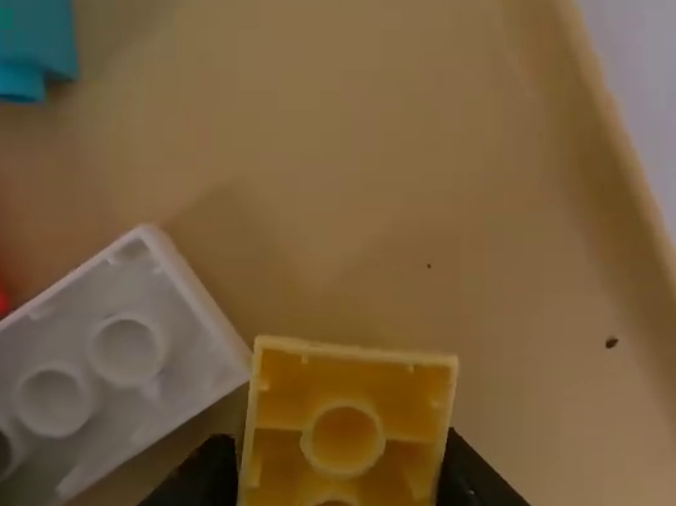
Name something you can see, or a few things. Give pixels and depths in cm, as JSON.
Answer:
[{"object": "small yellow block", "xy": [348, 380], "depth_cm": 8.0}, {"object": "tan tray", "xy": [422, 159], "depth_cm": 9.7}]

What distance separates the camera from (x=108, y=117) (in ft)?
0.306

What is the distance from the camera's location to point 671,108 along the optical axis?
0.102m

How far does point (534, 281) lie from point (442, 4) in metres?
0.056

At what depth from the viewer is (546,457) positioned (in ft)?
0.341

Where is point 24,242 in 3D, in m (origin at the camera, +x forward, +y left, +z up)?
(0.095, 0.061, 0.002)

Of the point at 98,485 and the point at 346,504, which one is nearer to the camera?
the point at 346,504

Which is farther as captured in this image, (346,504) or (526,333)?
(526,333)

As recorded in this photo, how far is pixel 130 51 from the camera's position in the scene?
0.092 metres

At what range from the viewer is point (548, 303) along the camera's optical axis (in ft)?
0.330

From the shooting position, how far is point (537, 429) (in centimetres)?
10.3

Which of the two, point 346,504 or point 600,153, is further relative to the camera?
point 600,153

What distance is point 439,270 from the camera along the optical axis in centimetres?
9.9

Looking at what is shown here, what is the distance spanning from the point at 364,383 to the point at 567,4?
0.264 ft

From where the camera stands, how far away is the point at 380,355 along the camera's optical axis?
80 mm

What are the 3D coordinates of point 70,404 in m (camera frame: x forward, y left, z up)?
(0.086, 0.048, -0.027)

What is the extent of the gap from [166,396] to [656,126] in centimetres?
11.0

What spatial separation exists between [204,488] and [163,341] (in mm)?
27
